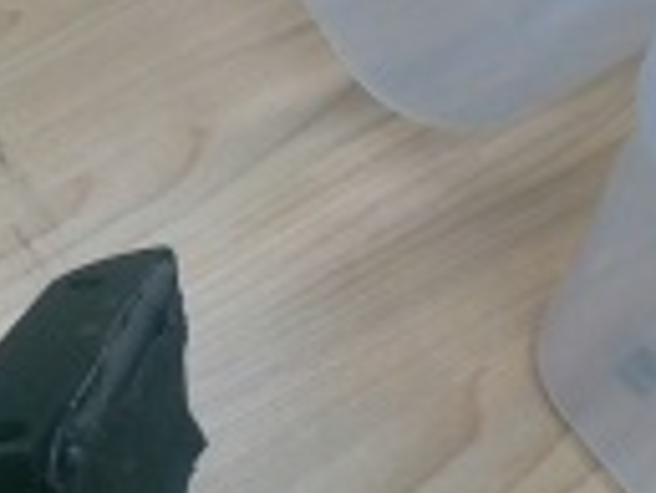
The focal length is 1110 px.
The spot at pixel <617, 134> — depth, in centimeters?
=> 30.8 centimeters, roughly.
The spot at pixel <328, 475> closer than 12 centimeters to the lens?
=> nope
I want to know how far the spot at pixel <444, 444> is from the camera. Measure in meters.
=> 0.251 meters.
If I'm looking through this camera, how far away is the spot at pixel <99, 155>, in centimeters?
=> Maybe 28.7 centimeters.
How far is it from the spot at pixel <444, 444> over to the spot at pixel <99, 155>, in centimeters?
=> Just about 11.4 centimeters.
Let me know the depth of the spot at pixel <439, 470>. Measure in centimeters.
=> The depth is 24.8 centimeters.
